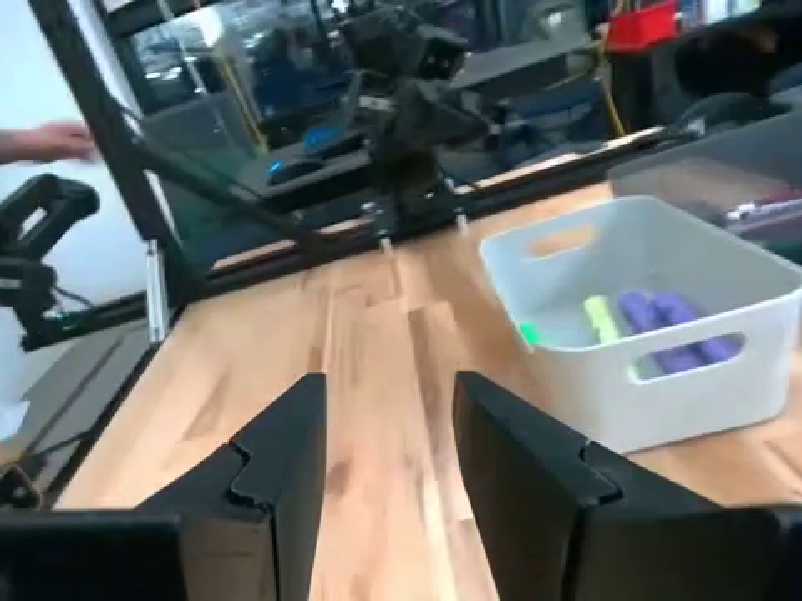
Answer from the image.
Q: To grab the white bin at [655, 249], do I steer left or right?
A: right
Q: Give the along-axis distance from the fingertip plane to the white bin at [655, 249].
A: 315 millimetres
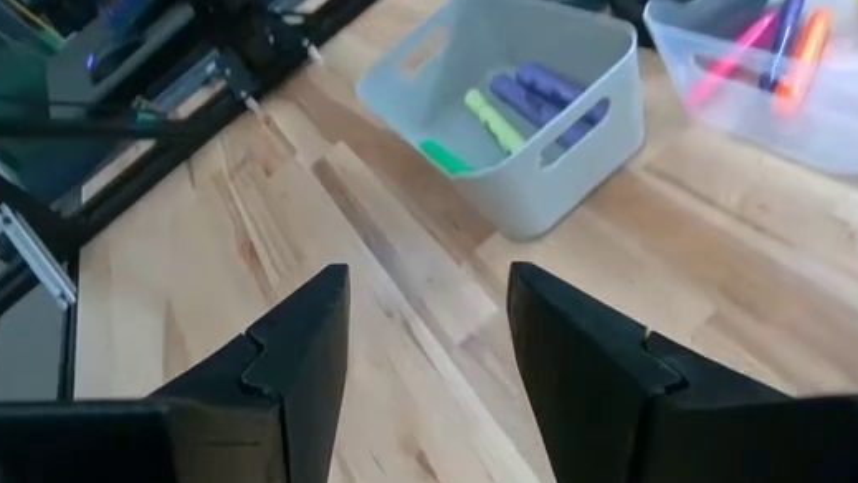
Q: To grab the orange marker at [794, 85], do I steer left or right?
A: right
Q: Give the along-axis distance from the fingertip plane to the orange marker at [794, 85].
A: 173 millimetres
